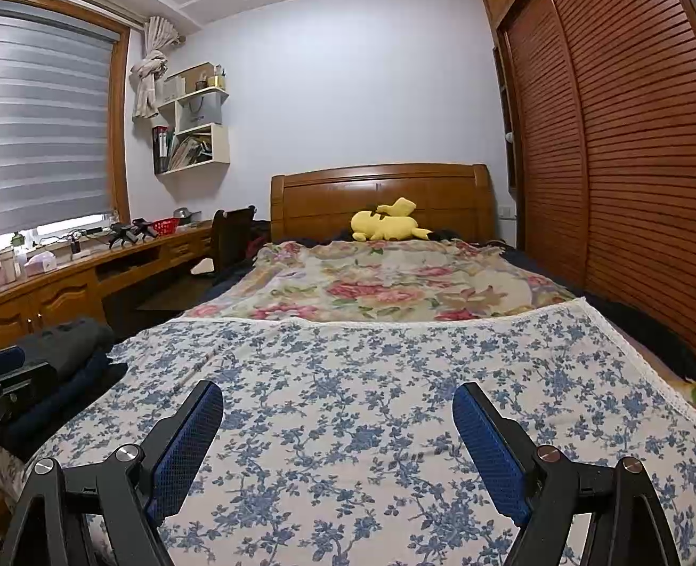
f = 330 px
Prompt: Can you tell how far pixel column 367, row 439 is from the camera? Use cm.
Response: 34.1 centimeters

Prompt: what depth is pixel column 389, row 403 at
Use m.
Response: 0.411 meters

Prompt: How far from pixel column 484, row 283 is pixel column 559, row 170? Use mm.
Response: 680 millimeters

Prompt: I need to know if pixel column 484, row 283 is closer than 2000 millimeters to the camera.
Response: yes

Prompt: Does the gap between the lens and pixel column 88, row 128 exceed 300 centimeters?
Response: no

